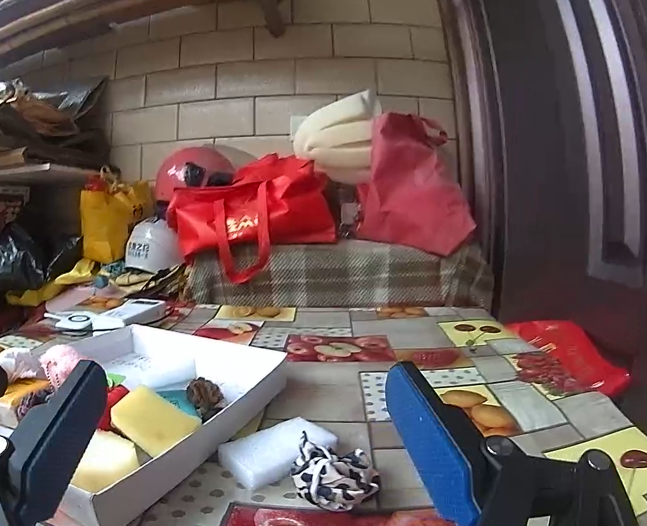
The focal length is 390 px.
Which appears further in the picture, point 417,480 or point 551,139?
point 551,139

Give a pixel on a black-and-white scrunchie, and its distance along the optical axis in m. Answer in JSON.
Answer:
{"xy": [333, 472], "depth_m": 0.231}

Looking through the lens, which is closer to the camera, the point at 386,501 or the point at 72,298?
the point at 386,501

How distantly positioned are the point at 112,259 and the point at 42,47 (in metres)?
1.05

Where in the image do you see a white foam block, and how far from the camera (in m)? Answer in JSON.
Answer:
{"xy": [272, 450], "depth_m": 0.282}

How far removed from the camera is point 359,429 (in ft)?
1.16

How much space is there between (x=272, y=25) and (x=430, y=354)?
3.626ft

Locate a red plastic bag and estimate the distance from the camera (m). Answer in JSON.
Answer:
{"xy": [567, 354], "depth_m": 0.694}

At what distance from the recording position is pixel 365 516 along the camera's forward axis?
228mm

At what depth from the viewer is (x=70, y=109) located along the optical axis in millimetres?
1040

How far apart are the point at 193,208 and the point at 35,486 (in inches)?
36.52

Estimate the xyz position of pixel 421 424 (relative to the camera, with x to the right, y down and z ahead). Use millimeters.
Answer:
(28, 42, 96)

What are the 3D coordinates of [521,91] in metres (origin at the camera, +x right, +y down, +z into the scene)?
(0.513, -0.410, 0.819)

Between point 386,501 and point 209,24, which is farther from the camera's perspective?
point 209,24

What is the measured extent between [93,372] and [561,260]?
1.01 metres

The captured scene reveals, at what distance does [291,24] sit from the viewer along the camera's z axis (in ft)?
3.87

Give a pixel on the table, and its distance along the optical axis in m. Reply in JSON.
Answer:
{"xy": [536, 418], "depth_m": 0.343}

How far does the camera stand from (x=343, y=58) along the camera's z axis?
119.1 centimetres

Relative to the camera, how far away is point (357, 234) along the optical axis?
1.01 m

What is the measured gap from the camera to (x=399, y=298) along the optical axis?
0.88 meters

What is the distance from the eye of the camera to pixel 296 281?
0.92 meters
